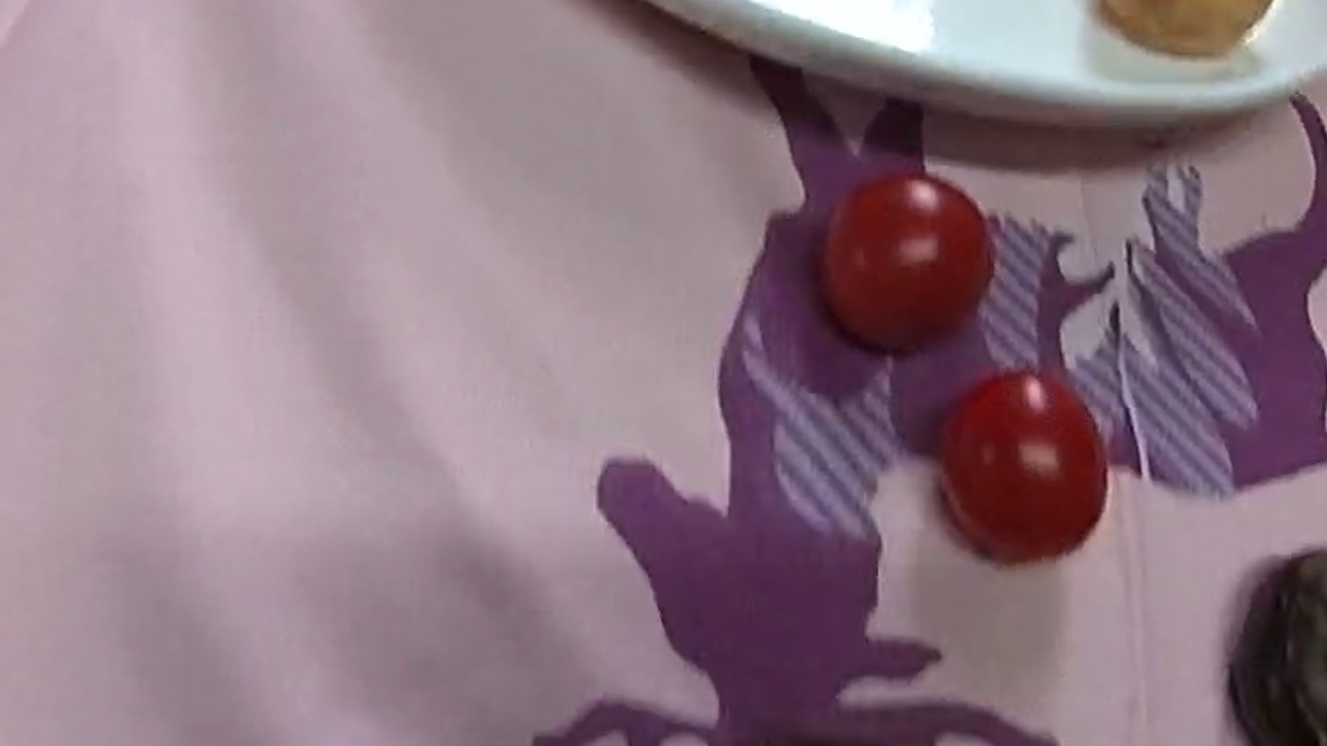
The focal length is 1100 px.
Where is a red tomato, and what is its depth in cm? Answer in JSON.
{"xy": [1025, 458], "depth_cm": 16.8}
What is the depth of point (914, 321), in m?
0.185
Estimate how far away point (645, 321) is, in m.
0.194
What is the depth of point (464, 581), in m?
0.174
